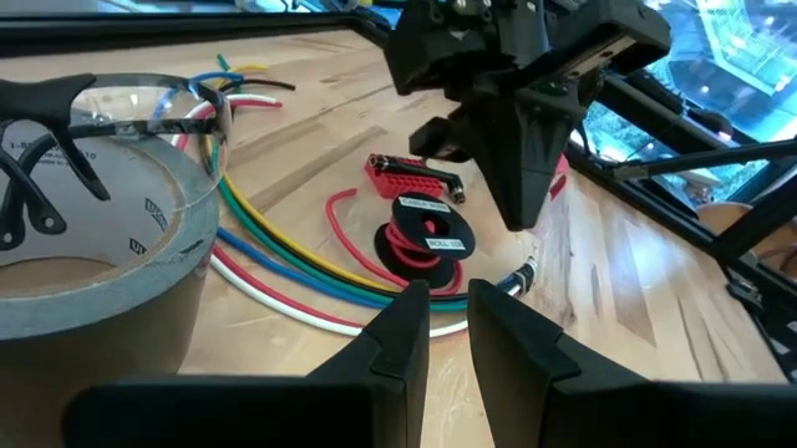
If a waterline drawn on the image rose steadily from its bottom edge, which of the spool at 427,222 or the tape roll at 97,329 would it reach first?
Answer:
The tape roll
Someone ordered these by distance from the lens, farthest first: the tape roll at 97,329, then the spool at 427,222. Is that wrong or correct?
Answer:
Wrong
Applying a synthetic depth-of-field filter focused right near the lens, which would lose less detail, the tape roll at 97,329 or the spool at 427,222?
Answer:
The tape roll
